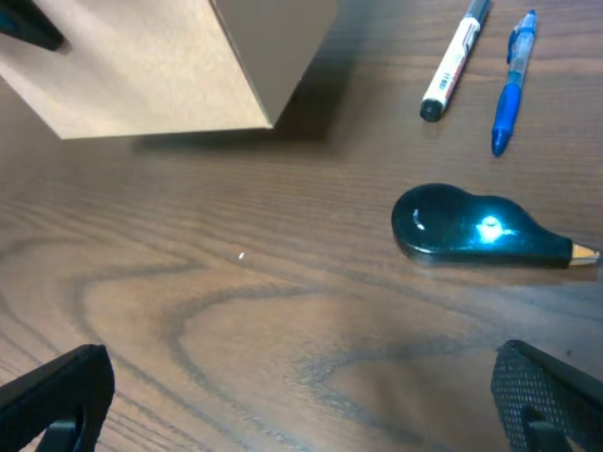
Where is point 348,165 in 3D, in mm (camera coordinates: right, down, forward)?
(32, -42, 281)

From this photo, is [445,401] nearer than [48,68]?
Yes

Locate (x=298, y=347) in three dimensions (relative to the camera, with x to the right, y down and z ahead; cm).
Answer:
(-0.2, 6.5, 21.8)

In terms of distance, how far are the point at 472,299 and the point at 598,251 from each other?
6.5cm

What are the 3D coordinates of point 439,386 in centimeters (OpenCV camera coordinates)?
(6.3, 7.4, 18.7)

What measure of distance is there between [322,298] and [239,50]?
0.137m

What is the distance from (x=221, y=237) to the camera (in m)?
0.278

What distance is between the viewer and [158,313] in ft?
0.847

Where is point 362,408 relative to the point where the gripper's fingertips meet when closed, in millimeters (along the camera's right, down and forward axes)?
(30, 52, 97)

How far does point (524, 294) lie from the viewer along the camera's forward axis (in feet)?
0.651

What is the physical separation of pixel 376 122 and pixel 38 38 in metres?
0.213

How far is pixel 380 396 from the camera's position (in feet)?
0.631

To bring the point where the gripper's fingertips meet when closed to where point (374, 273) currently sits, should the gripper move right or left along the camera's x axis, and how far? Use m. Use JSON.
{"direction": "right", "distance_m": 0.042}

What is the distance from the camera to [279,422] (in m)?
0.199

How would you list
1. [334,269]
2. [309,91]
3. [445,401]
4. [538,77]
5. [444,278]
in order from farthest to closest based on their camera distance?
[309,91] → [538,77] → [334,269] → [444,278] → [445,401]

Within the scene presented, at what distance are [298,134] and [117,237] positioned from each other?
160 millimetres

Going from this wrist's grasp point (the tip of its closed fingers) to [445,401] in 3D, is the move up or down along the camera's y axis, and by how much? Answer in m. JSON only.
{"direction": "down", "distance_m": 0.044}

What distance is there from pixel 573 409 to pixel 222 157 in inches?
11.51

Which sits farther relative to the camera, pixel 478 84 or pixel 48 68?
pixel 478 84

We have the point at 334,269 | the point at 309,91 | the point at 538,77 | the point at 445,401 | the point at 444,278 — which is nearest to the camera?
the point at 445,401

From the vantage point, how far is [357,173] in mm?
274

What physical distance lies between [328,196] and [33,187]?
11.84 inches

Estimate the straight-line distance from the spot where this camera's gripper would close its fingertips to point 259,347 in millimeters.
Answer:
136

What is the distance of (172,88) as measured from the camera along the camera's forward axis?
225 mm

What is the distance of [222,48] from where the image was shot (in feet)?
0.640

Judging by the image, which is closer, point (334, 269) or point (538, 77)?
point (334, 269)

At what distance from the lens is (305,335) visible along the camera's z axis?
22.0 centimetres
